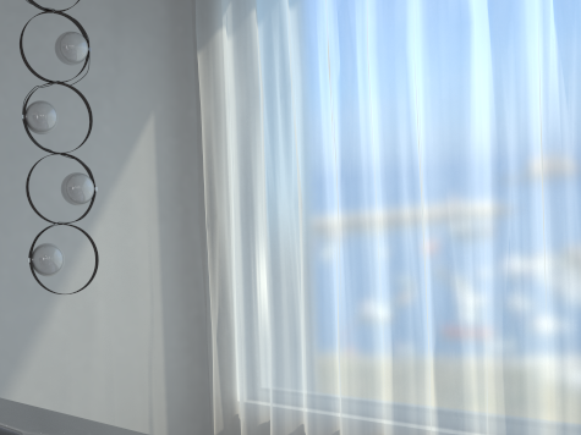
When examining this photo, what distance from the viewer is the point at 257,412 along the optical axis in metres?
5.63

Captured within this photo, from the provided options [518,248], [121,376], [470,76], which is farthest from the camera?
[121,376]

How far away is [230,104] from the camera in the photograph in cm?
580

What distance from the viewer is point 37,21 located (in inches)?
232

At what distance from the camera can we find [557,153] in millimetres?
3810

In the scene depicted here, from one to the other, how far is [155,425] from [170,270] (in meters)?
0.89

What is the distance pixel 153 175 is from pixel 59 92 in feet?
2.30

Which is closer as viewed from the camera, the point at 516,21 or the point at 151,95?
the point at 516,21

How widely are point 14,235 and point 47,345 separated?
0.62 metres

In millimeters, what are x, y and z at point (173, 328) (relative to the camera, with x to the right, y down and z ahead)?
(-673, 633, 6165)

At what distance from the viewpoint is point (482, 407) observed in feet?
13.7

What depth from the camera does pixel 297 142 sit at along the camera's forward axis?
5215 millimetres

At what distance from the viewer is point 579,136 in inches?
148

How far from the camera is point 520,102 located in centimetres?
402

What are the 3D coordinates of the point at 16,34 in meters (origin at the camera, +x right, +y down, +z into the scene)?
(-1.47, -0.98, 5.82)

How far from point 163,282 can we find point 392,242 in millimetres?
1950

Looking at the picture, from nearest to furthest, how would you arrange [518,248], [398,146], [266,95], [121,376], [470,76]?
[518,248] < [470,76] < [398,146] < [266,95] < [121,376]

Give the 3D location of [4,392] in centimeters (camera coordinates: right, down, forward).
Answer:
(-152, 93, 562)

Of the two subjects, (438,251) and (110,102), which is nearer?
(438,251)

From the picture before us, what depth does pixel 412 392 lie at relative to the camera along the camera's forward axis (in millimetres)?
4526

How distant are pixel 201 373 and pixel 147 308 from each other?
0.51 meters

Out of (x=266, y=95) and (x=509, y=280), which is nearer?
(x=509, y=280)

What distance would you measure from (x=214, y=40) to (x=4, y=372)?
6.98ft
